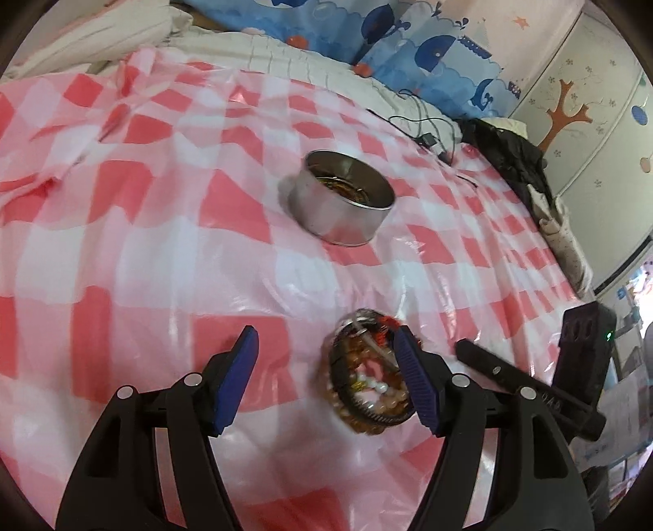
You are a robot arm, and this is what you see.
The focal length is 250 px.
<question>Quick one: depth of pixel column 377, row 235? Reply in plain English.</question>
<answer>Estimated at 261 millimeters.</answer>
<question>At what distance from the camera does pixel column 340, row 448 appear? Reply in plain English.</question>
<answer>It's roughly 117 millimeters from the lens.</answer>
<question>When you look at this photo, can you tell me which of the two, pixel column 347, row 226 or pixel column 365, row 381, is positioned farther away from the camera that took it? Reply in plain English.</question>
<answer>Pixel column 347, row 226, it's more distant.</answer>
